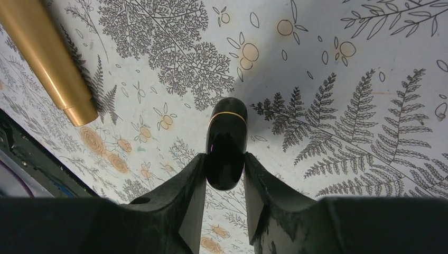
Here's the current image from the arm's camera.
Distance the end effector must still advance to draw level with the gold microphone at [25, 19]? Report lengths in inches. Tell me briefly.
Approximately 3.7 inches.
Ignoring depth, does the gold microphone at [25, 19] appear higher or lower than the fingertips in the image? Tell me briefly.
In the image, the gold microphone at [25, 19] appears higher than the fingertips.
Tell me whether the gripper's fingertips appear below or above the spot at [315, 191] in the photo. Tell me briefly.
In the photo, the gripper's fingertips are above the spot at [315, 191].
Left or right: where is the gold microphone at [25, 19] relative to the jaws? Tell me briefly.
Left, as far as I can tell.
